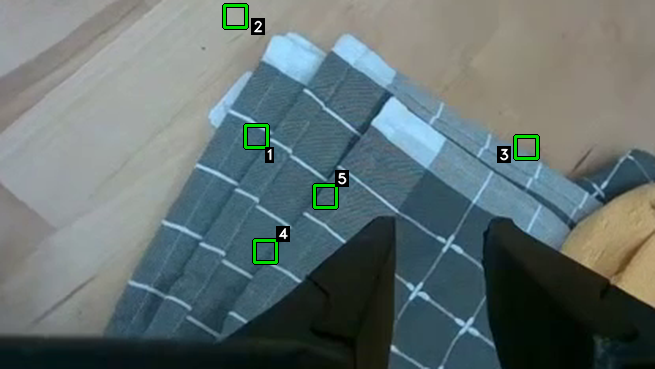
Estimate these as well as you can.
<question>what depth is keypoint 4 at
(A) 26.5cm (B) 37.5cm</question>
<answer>A</answer>
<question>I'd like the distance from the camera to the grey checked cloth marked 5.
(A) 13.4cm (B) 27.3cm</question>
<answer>B</answer>
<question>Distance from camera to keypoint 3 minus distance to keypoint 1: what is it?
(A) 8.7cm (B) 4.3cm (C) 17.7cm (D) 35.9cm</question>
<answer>B</answer>
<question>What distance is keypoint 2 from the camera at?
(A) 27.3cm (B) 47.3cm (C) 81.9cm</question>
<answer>A</answer>
